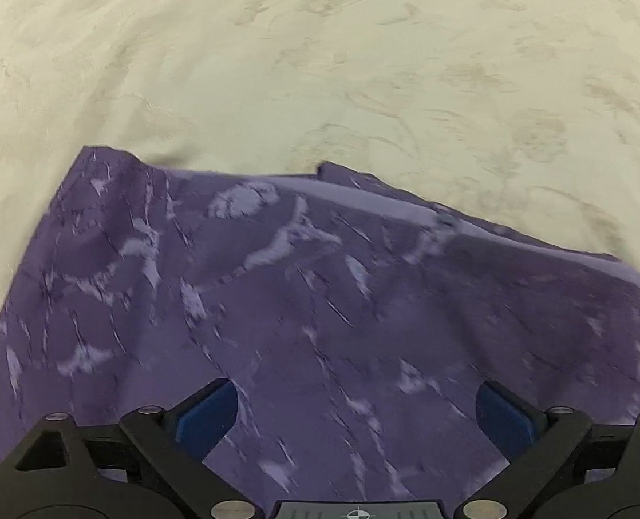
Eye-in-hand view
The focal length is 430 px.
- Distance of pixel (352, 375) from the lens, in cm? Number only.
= 17.7
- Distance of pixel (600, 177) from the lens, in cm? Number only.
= 25.0
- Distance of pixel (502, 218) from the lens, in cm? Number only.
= 22.9
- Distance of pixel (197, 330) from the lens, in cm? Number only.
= 18.1
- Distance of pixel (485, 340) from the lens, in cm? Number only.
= 18.5
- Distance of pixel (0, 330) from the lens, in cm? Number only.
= 17.5
